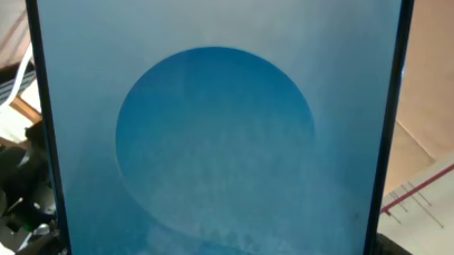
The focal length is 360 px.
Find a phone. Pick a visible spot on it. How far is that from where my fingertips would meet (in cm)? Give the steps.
Where the fingertips would meet: at (213, 252), depth ≈ 9.5 cm
Phone: at (219, 28), depth ≈ 6.9 cm
Forward = object depth - fingertip depth = 6.9 - 9.5 = -2.6 cm
Right of the fingertips ≈ 0.1 cm
Down from the fingertips ≈ -5.2 cm
Straight-line distance = √(forward² + right² + down²) = √((-2.6)² + 0.1² + (-5.2)²) = 5.8 cm
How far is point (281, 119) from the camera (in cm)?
7.5
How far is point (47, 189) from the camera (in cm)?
42.5
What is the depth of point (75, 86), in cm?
7.4
